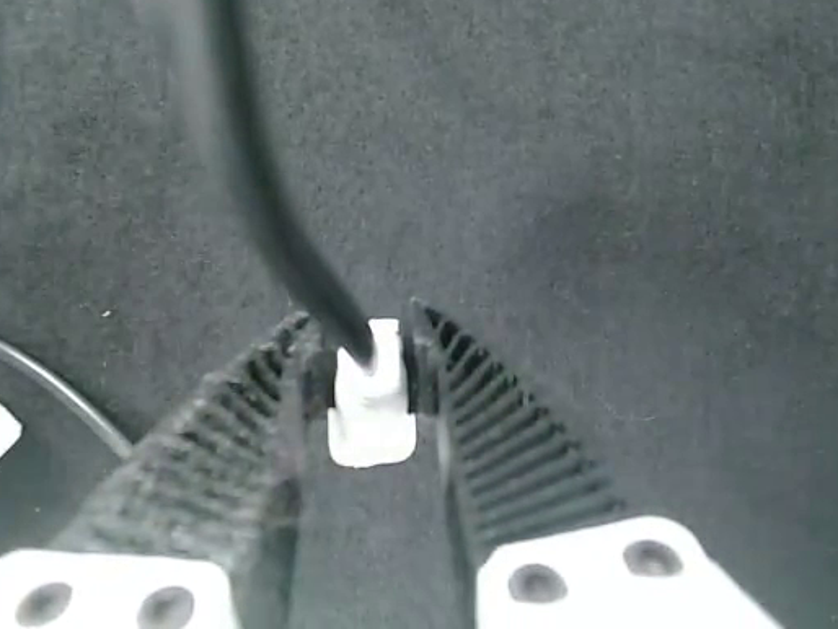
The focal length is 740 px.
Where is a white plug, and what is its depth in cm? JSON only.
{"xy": [372, 426], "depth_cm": 12.3}
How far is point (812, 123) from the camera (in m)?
0.211
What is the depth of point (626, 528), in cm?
8.0
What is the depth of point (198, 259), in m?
0.202
